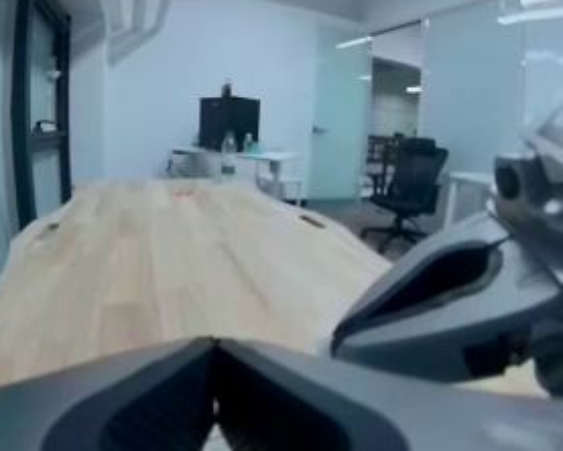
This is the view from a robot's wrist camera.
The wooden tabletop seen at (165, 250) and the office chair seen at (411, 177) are 2.93m apart.
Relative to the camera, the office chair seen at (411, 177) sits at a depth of 3.02m.
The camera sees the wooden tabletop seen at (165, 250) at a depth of 0.57m.
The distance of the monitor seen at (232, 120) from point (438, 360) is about 2.53m.
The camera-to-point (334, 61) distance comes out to 3.67m.
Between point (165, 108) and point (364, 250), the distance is 2.90m.
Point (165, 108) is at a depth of 2.90m.
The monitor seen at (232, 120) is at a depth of 2.44m.
